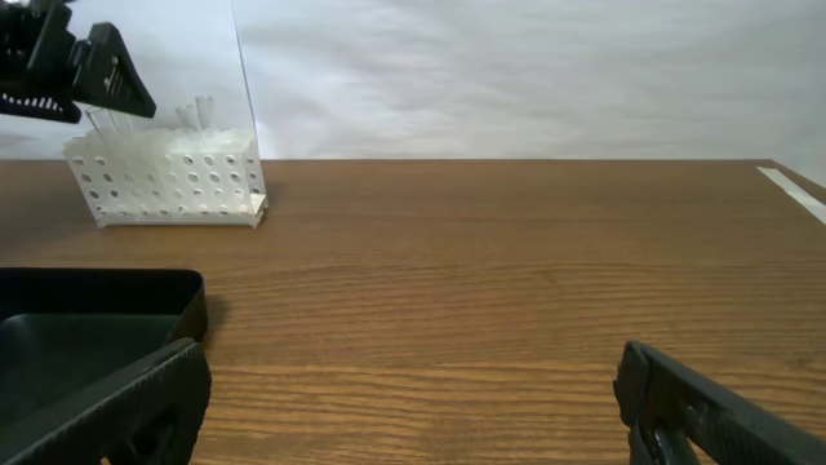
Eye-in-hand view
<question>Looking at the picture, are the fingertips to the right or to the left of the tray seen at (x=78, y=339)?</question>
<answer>right</answer>
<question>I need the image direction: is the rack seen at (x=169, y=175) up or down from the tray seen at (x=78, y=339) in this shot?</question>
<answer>up</answer>
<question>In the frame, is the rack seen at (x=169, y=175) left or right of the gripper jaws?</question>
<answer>left</answer>
